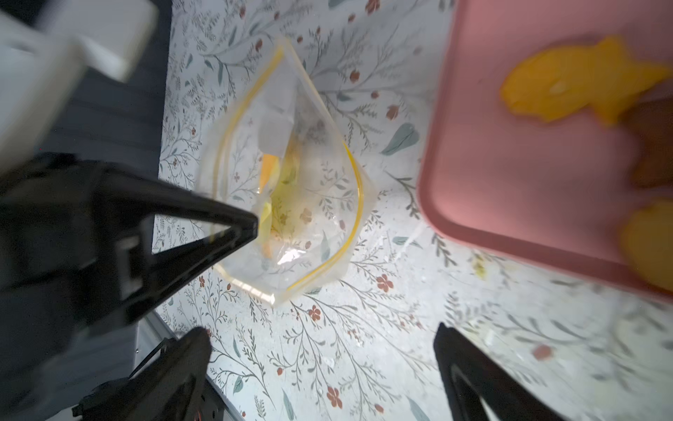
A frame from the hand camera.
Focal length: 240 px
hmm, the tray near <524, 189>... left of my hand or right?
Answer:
Right, judging by the image.
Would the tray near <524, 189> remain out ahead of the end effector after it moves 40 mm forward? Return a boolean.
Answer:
true
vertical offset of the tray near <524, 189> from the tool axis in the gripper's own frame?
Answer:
You'd move 32 mm up.
